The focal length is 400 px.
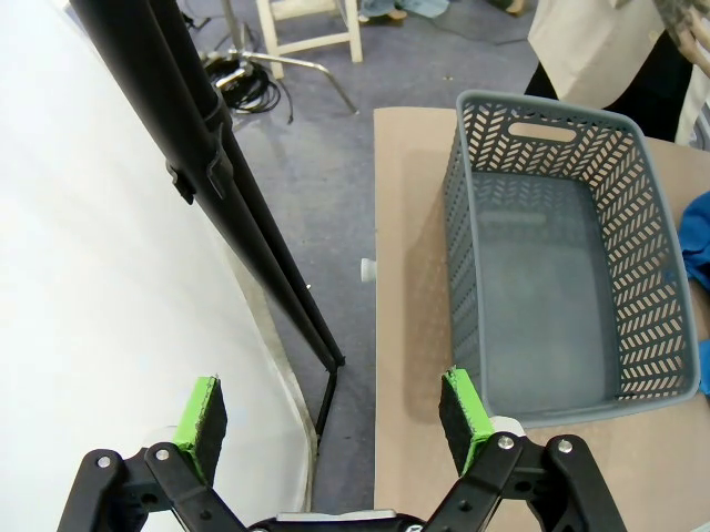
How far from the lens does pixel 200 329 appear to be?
80.0cm

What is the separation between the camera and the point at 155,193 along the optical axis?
0.904 m

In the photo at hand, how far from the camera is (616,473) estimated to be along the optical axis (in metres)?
0.337

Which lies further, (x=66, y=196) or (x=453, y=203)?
(x=66, y=196)

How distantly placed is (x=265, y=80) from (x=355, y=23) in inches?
18.49

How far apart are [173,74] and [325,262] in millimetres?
1226

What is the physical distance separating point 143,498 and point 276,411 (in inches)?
38.27

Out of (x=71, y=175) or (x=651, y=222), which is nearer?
(x=651, y=222)

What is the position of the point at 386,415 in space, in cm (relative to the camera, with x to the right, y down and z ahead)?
(3.7, 13.7, 37.2)

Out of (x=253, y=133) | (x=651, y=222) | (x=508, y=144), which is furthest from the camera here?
(x=253, y=133)

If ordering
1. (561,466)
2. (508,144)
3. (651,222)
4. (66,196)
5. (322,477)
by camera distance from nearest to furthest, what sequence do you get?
1. (561,466)
2. (651,222)
3. (508,144)
4. (66,196)
5. (322,477)

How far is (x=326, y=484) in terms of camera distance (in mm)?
1134

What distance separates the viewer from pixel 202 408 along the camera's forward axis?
11.3cm

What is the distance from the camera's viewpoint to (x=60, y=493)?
0.261 meters

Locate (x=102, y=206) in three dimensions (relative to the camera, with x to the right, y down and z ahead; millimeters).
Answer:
(-428, -116, 605)

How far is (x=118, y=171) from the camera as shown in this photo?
72.4 cm

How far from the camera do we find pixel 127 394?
1.496 ft

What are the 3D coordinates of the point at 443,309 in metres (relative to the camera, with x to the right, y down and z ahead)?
(0.098, 0.037, 0.406)

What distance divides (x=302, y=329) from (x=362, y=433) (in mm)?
773

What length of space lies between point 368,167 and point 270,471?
1.099m

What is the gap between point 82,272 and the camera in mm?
475

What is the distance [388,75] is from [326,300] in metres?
1.048

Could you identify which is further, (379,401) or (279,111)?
(279,111)
